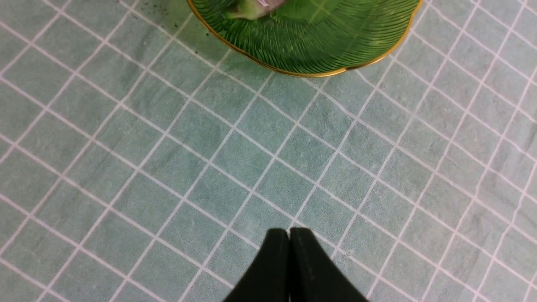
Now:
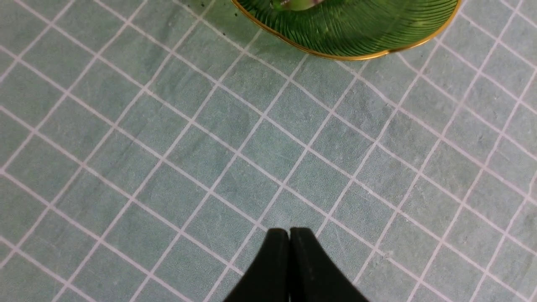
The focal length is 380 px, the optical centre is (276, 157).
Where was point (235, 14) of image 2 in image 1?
[207, 34]
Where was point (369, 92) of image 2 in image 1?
[331, 105]
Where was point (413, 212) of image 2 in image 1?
[372, 214]
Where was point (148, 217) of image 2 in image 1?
[125, 224]
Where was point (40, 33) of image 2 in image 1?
[20, 52]
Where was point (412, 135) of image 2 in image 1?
[370, 144]
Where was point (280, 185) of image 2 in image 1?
[249, 192]
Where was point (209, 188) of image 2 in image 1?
[182, 196]
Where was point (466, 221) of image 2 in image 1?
[419, 221]
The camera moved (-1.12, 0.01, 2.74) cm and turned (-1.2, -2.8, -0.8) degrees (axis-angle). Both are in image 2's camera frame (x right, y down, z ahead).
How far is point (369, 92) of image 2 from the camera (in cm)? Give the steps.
In image 1: (331, 105)
Lens distortion: small
Without the rotation = (331, 105) rotated by (1.2, 2.8, 0.8) degrees = (351, 97)
Shift in x = 351 - 369 = -18 px
Pixels from centre = 351 - 276 = 75 px
Depth = (focal length * move right - pixels from centre * move ahead) / shift = (380 * (-1.12) - 75 * 2.74) / (-18) = (-425.6 - 205.5) / (-18) = -631.1 / (-18) = 35.1 cm
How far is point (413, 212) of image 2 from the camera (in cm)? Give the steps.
In image 1: (372, 214)
Lens distortion: small
Without the rotation = (372, 214) rotated by (1.2, 2.8, 0.8) degrees = (391, 208)
Shift in x = 391 - 413 = -22 px
Pixels from centre = 391 - 276 = 115 px
Depth = (focal length * move right - pixels from centre * move ahead) / shift = (380 * (-1.12) - 115 * 2.74) / (-22) = (-425.6 - 315.1) / (-22) = -740.7 / (-22) = 33.7 cm
